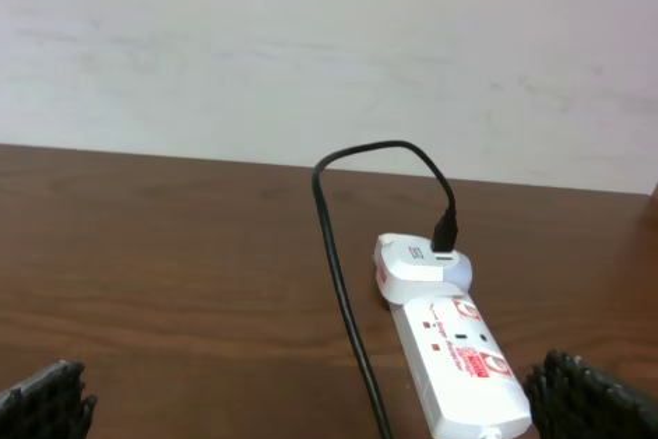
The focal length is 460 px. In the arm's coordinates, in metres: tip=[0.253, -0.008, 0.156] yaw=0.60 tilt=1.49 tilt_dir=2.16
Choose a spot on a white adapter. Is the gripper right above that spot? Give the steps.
White adapter: pixel (421, 259)
Where the gripper would land: below the picture
Gap right in the picture ~ 0.106 m
Gap up in the picture ~ 0.236 m
Picture right, in the arm's axes = (cos(yaw), sin(yaw)) = (cos(0.60), sin(0.60)) = (0.825, 0.565)
Picture up, in the arm's axes = (-sin(yaw), cos(yaw)) = (-0.565, 0.825)
Move = gap right * picture right + gap up * picture up = 0.106 * (0.825, 0.565) + 0.236 * (-0.565, 0.825) = (-0.046, 0.255) m
Goal = tip + move = (0.253, -0.008) + (-0.046, 0.255) = (0.207, 0.247) m
Distance to move = sqrt((-0.046)**2 + 0.255**2) = 0.259 m
Lined up (within 0.02 m)? 0.259 >= 0.02, so no
